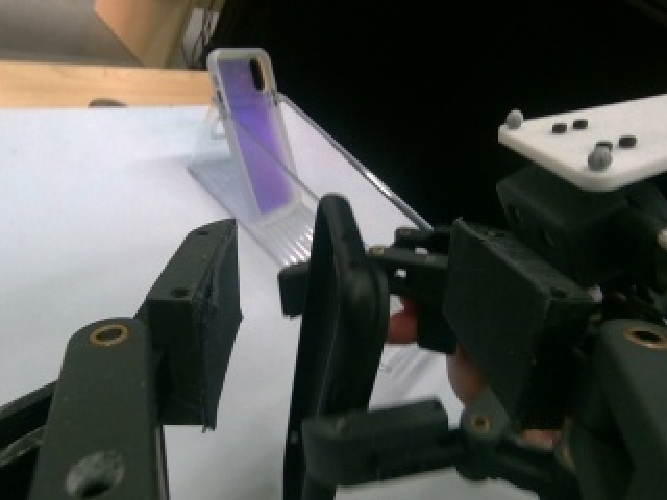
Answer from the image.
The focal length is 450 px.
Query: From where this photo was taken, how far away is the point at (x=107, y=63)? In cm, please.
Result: 166.4 centimeters
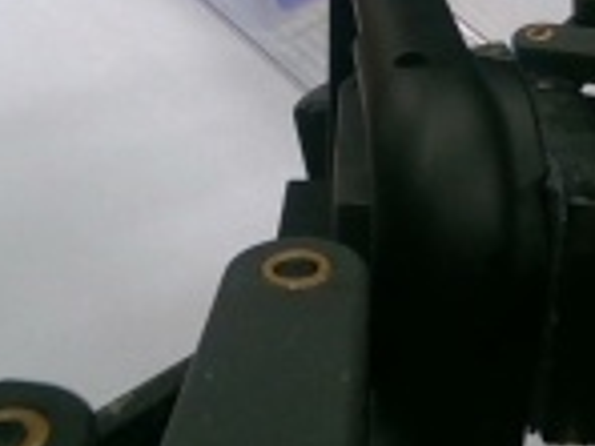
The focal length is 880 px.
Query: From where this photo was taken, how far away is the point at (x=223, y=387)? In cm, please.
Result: 6.2 centimeters
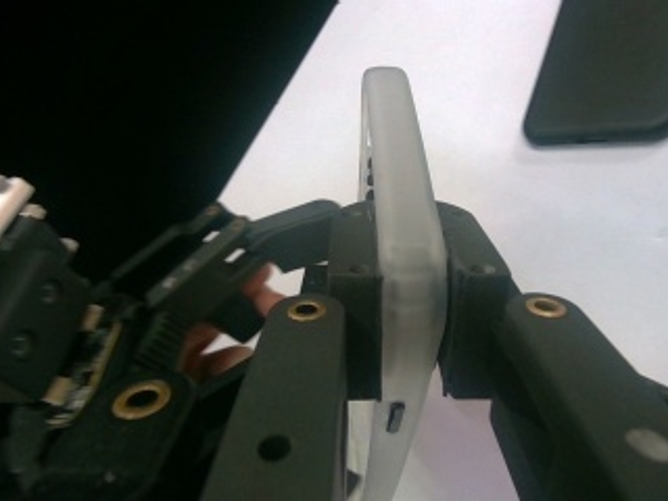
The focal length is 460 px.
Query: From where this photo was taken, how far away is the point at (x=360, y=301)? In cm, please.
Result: 8.0 centimeters
